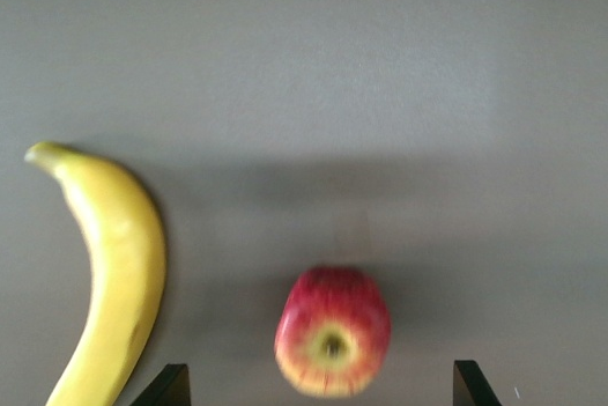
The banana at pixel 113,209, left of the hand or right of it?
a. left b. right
a. left
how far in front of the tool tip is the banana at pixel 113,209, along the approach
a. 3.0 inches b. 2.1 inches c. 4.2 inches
c. 4.2 inches
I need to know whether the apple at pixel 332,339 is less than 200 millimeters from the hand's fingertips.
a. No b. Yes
b. Yes
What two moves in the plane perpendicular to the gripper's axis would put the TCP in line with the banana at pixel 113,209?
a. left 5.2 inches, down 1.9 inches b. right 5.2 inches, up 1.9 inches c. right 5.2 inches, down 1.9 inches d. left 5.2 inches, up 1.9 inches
d. left 5.2 inches, up 1.9 inches
